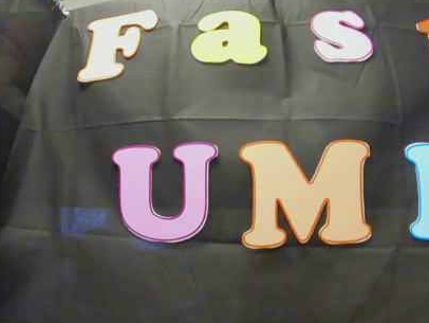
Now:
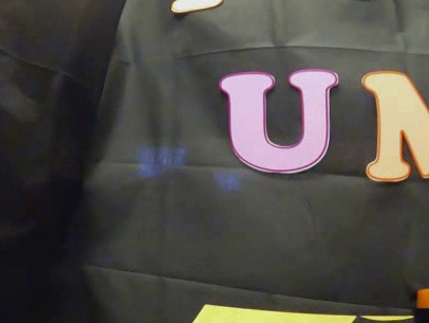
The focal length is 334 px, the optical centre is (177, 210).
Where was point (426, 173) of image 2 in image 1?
[303, 238]
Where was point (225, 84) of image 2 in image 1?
[117, 156]
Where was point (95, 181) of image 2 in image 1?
[0, 245]
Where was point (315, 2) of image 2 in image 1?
[207, 71]
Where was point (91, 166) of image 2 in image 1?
out of view
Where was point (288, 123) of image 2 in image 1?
[171, 195]
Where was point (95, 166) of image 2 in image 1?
[0, 231]
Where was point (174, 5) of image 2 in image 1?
[80, 74]
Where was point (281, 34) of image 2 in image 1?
[170, 106]
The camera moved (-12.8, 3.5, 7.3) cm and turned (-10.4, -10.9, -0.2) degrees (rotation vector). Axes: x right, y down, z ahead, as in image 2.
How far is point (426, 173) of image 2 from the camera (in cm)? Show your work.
In image 1: (303, 238)
Lens distortion: too large to triangulate
Depth by eye ≈ 61.1 cm
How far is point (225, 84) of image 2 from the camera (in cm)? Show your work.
In image 1: (117, 156)
Lens distortion: too large to triangulate
Depth by eye ≈ 83.6 cm
